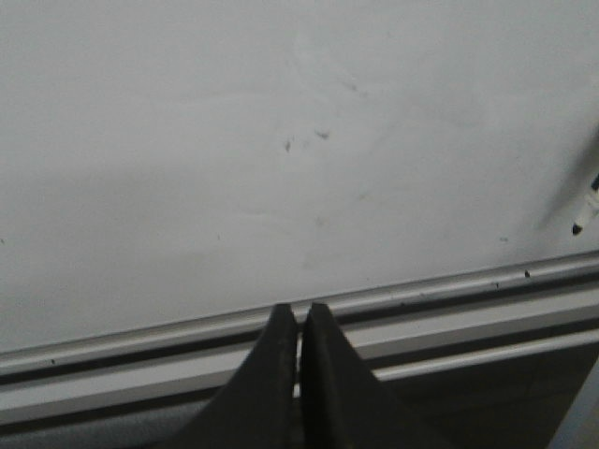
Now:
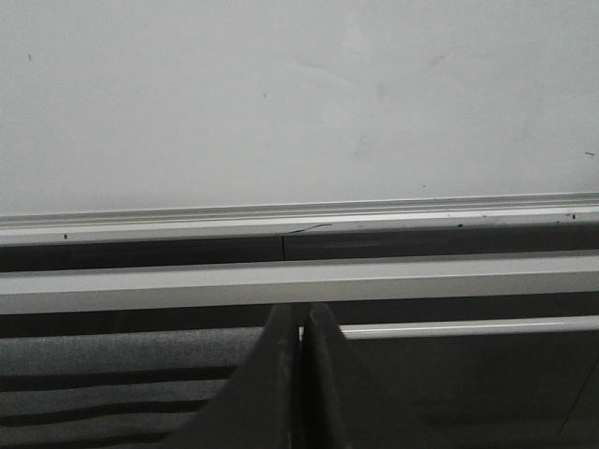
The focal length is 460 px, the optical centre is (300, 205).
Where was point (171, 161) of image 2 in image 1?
[139, 292]
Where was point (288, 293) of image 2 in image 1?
hidden
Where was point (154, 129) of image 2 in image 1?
[120, 271]
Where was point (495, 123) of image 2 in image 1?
[420, 229]
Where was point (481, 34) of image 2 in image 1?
[397, 171]
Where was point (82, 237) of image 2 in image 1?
[66, 361]
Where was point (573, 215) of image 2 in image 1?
[496, 284]
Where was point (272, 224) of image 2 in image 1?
[238, 325]
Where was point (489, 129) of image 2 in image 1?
[415, 233]
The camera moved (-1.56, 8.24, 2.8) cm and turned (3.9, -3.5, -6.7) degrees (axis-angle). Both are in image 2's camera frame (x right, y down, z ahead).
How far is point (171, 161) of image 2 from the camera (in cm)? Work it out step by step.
Same point in image 1: (139, 292)
Lens distortion: small
With the camera's turn undone = (139, 292) rotated by (-3.9, 3.5, 6.7) degrees = (157, 305)
Disparity in y = 305 - 161 = 144 px
Pixels from centre = 305 - 205 = 100 px
Depth = (focal length * move down - pixels from centre * move ahead) / disparity = (460 * 8.24 - 100 * 2.8) / 144 = (3790.4 - 280) / 144 = 3510.4 / 144 = 24.4 cm
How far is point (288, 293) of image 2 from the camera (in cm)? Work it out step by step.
Same point in image 1: hidden, so can't triangulate
Estimated depth ≈ 29.8 cm
